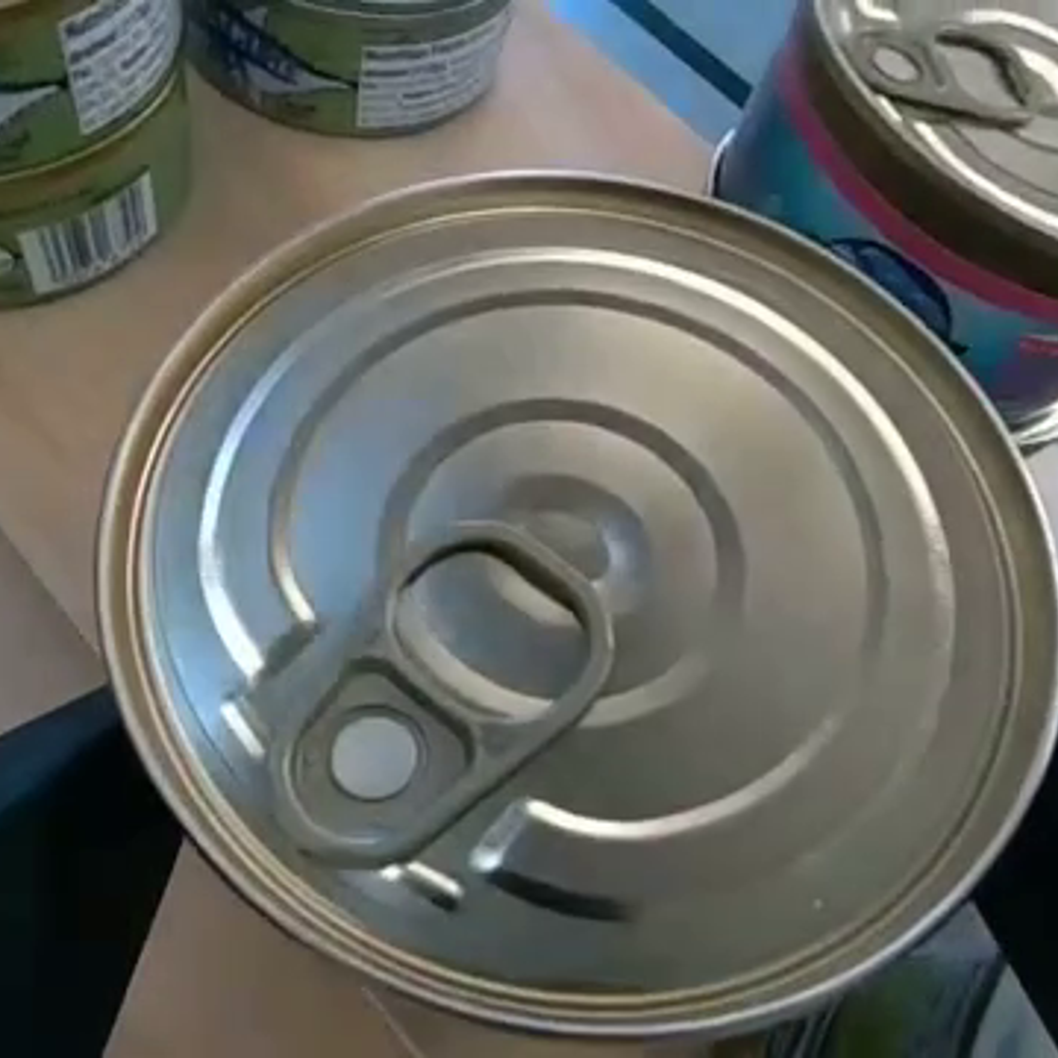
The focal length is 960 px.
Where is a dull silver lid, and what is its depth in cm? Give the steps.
Location: (583, 603)
Opposite edges: (159, 378), (1007, 835)
Span in the image = √((1007 - 159)² + (835 - 378)²) = 963 px
Physical span ≈ 8.4 cm
Distance = focal length × physical span / span in the image = 960 × 8.4 / 963 = 8.4 cm
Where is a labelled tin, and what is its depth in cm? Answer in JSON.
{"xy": [7, 239], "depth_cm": 17.9}
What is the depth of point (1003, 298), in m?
0.144
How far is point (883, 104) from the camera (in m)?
0.142
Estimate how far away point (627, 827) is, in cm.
7.9
